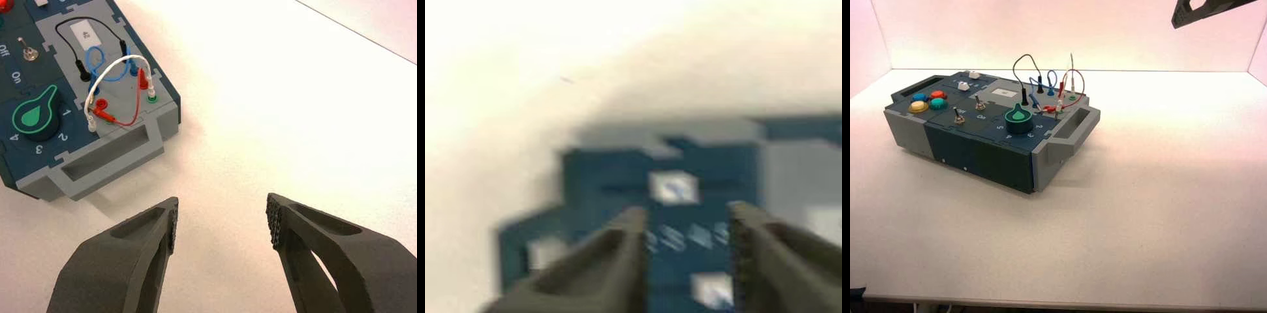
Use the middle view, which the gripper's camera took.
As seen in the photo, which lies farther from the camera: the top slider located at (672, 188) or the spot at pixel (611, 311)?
the top slider located at (672, 188)
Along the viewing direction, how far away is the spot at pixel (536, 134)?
The depth is 392 mm.
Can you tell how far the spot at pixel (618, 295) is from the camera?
The camera is 89 mm from the spot at pixel (618, 295).
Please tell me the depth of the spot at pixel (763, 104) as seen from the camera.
384 mm or so.
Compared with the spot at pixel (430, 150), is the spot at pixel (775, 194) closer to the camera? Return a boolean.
True
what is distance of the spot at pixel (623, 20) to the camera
Its depth is about 382 mm.
